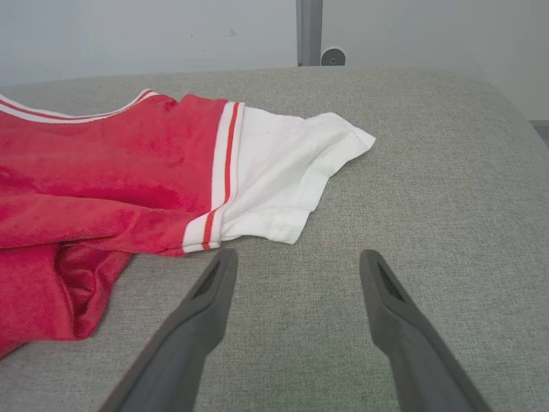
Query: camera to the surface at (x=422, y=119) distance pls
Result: 275 mm
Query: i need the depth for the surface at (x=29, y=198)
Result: 180 mm
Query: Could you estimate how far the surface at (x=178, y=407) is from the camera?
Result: 66 mm
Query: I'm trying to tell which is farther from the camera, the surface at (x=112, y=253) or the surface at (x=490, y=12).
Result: The surface at (x=490, y=12)
